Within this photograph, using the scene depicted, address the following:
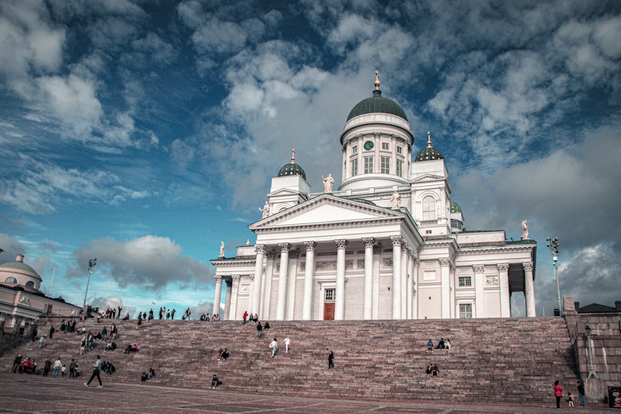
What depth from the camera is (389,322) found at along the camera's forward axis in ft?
110

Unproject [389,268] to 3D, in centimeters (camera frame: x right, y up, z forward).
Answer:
(676, -525, 4406)

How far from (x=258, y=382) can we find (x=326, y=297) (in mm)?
20270

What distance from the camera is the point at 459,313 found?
48719 mm

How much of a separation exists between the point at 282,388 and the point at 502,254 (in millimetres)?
30958

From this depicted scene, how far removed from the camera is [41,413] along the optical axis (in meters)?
11.9

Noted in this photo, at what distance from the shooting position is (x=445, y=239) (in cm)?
4762

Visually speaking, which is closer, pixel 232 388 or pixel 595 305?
pixel 232 388

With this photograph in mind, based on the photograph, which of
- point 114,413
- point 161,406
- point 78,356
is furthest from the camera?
point 78,356

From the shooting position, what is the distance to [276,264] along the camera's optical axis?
48500 millimetres

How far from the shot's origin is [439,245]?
4781 centimetres

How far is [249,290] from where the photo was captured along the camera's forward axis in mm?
57250

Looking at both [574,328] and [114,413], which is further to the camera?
[574,328]

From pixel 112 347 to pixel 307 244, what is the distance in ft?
58.9

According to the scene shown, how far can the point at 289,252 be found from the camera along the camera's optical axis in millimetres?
46938

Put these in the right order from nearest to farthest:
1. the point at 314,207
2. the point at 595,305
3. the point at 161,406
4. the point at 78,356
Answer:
the point at 161,406 → the point at 78,356 → the point at 314,207 → the point at 595,305

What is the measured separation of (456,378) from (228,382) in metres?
11.4

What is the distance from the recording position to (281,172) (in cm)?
5953

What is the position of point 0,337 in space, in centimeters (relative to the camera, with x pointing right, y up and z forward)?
(-2077, -877, 3456)

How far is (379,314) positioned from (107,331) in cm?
2097

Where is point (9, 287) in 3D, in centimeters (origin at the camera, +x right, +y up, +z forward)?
(-3753, -1005, 6425)

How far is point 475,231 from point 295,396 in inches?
1292
